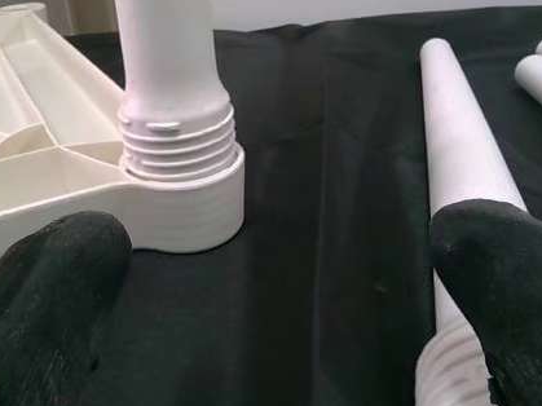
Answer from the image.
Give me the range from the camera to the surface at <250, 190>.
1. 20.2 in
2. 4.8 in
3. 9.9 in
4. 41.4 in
3

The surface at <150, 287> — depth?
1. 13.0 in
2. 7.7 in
2

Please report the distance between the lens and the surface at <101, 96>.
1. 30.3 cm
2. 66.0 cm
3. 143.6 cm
1

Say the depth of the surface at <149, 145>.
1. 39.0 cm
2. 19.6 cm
2

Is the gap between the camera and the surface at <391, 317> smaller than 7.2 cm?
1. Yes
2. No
2

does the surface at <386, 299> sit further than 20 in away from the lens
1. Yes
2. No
2

